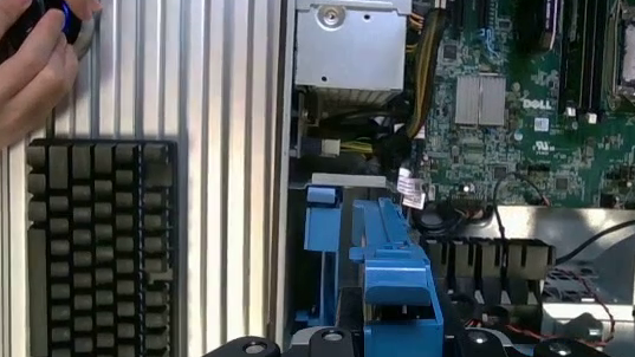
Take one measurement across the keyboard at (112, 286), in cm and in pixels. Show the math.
Physical size ≈ 12.1 cm
Edge pixels: (30, 288), (175, 286)
Size in the image = √((175 - 30)² + (288 - 286)²) = 145 px
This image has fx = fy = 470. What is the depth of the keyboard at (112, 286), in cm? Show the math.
Distance from the camera = focal length · physical size / size in the image = 470 · 12.1 / 145 = 39.2 cm
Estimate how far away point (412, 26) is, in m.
0.386
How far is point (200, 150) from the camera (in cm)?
43.6
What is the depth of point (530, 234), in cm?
44.2
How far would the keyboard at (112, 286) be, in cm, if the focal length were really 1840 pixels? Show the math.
Distance from the camera = focal length · physical size / size in the image = 1840 · 12.1 / 145 = 153.5 cm
